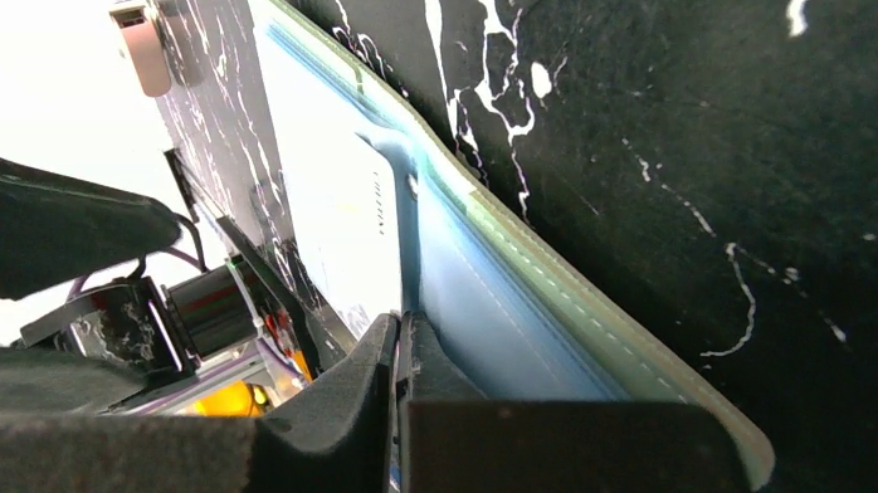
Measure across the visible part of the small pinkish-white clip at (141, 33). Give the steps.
Actual size ≈ 6.1 cm
Edges: (128, 2), (167, 90)
Apparent size = sqrt((167 - 128)^2 + (90 - 2)^2) = 96 px
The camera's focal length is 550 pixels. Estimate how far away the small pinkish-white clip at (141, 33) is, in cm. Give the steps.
Depth = focal length * actual size / apparent size = 550 * 6.1 / 96 = 34.9 cm
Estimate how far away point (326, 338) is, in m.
0.307
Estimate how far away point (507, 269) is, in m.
0.093
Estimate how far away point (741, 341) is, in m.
0.066
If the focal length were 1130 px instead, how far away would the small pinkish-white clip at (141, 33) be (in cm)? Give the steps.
Depth = focal length * actual size / apparent size = 1130 * 6.1 / 96 = 71.8 cm
